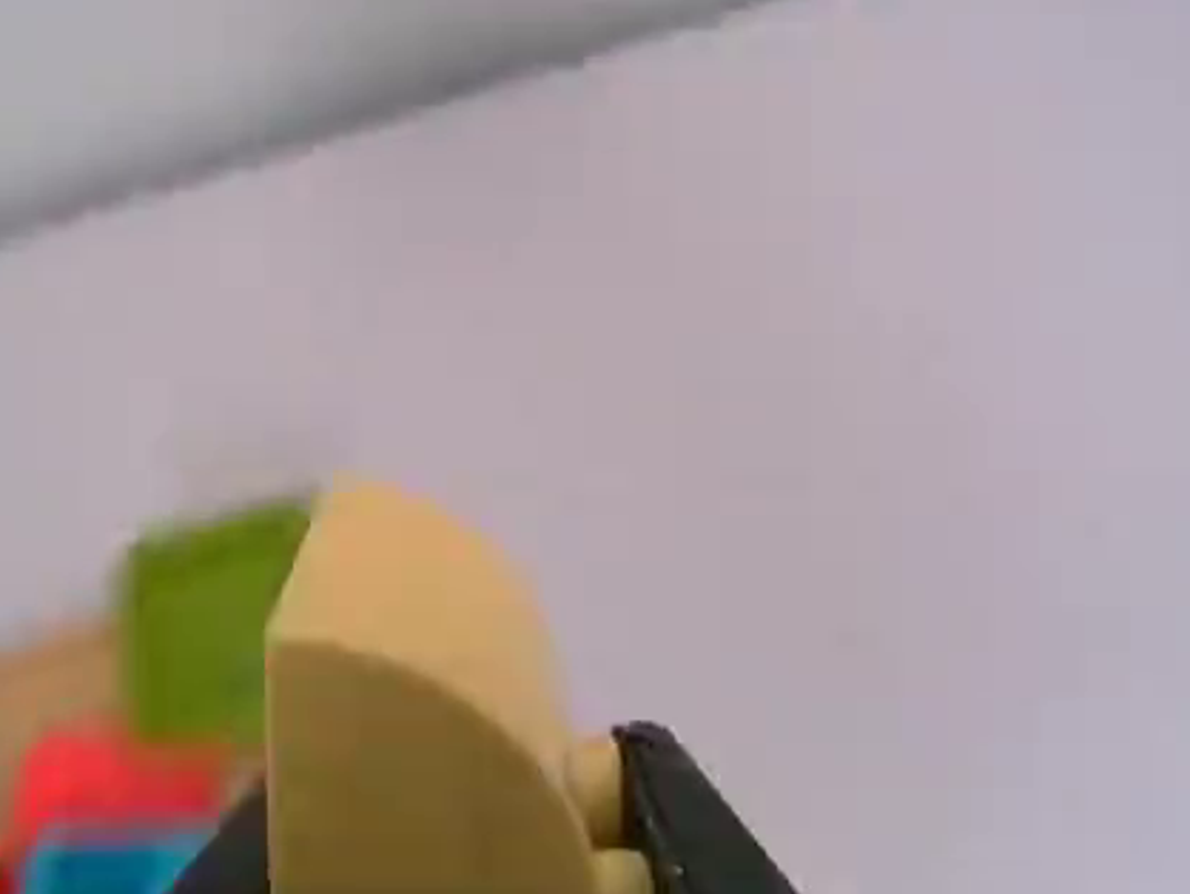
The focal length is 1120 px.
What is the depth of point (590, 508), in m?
0.366
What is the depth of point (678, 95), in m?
0.444
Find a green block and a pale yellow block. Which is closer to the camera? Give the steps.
Green block: at (206, 630), depth ≈ 33.2 cm
Pale yellow block: at (434, 838), depth ≈ 6.9 cm
Depths: 6.9 < 33.2
Closer to the camera: pale yellow block
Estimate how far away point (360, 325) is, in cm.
42.3
